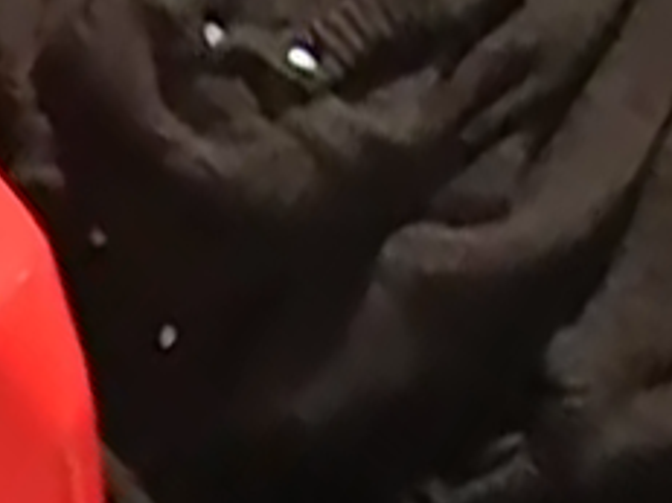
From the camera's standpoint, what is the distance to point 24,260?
631mm

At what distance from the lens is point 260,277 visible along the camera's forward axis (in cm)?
95.8

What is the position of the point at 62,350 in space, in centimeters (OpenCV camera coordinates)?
(-8.9, 3.2, 62.4)

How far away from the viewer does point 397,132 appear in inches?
37.50

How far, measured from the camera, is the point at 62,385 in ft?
2.06

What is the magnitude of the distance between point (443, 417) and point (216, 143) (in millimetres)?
189

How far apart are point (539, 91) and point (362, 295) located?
0.16 m

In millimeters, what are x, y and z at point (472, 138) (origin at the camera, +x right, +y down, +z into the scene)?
(72, -59, 1025)

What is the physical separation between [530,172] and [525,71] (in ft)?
0.18

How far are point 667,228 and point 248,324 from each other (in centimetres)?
25.9

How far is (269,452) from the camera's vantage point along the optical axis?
3.241 feet

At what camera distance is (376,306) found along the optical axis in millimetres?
970

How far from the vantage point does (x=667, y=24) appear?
117.6 cm

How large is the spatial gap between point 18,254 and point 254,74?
344mm

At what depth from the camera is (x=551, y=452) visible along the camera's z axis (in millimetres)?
1035

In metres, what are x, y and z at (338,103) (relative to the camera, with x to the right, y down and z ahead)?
(0.001, -0.072, 0.949)

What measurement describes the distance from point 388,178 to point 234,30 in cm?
10.8

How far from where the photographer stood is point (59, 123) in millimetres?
981
